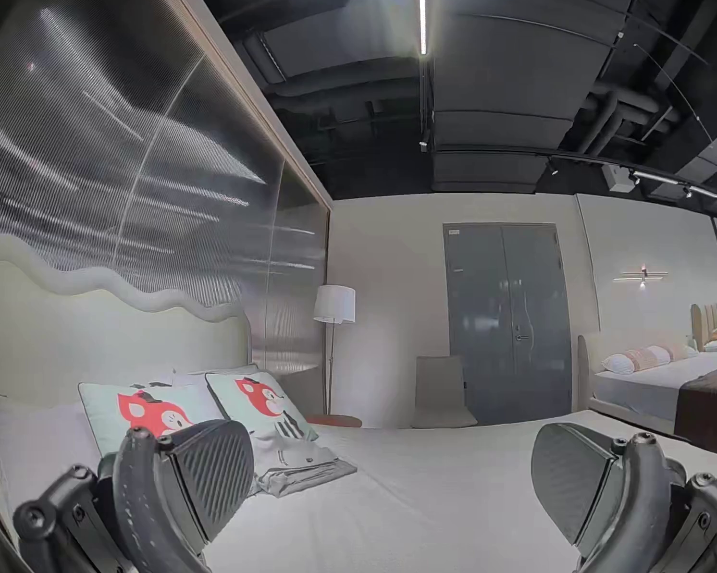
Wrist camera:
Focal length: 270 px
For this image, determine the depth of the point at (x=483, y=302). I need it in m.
About 2.741 m.
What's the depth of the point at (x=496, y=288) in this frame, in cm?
Maybe 273.9 cm.
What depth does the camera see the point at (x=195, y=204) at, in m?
Roughly 1.255 m from the viewpoint.
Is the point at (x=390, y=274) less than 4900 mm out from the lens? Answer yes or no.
yes
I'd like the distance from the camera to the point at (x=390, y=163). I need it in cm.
It's roughly 341.1 cm from the lens.
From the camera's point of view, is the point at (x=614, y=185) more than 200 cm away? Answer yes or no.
yes
